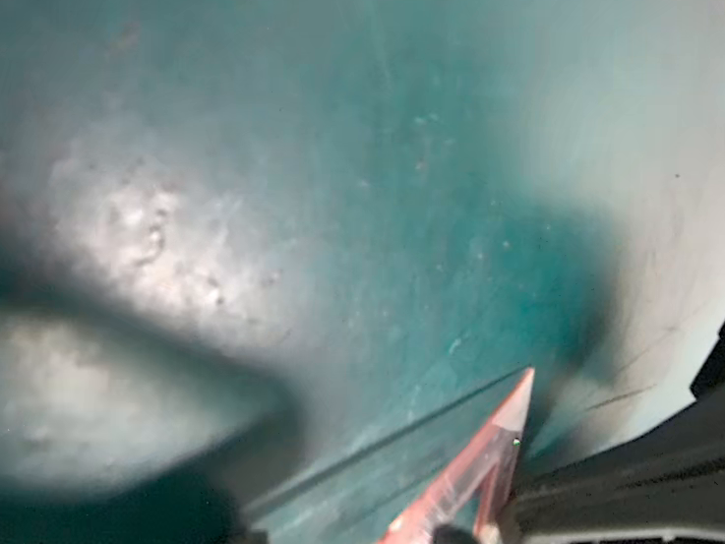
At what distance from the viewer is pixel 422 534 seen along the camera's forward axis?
0.140m

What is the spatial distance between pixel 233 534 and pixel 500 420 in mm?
71

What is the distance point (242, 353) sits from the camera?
8.4cm

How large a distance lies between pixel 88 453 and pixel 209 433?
0.016m

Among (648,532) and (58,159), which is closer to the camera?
(58,159)

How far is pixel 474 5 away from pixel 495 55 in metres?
0.010

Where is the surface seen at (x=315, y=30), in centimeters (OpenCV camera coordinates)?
(-0.5, -2.6, 7.3)

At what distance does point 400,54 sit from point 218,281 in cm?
3.6

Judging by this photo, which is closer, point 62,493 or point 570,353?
point 62,493

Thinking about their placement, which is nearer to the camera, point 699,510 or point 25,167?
point 25,167

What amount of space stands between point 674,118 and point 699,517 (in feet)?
0.279

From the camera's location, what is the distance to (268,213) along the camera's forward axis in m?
0.079

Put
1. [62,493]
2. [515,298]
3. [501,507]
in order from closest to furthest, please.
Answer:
[62,493]
[515,298]
[501,507]

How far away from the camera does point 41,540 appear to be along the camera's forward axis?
0.240 ft

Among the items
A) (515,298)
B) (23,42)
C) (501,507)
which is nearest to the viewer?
(23,42)

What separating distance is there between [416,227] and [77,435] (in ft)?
0.176

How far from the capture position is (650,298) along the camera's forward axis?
0.652 ft

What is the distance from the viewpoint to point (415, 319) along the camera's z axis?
0.110 metres

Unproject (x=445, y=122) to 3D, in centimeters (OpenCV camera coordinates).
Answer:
(1.2, -2.1, 9.7)

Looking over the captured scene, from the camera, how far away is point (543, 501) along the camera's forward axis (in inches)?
6.08

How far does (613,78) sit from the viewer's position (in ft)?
0.426

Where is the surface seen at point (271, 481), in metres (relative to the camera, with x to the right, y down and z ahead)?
(-0.013, 0.028, 0.098)

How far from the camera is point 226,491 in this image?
0.092m
